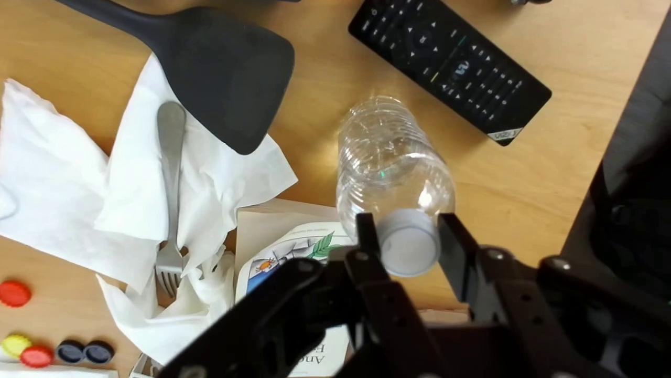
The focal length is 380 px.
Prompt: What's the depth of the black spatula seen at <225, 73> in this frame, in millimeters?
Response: 291 millimeters

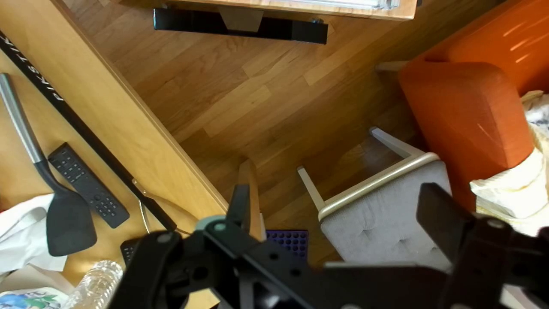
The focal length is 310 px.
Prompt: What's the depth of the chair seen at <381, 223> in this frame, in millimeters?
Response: 993 millimeters

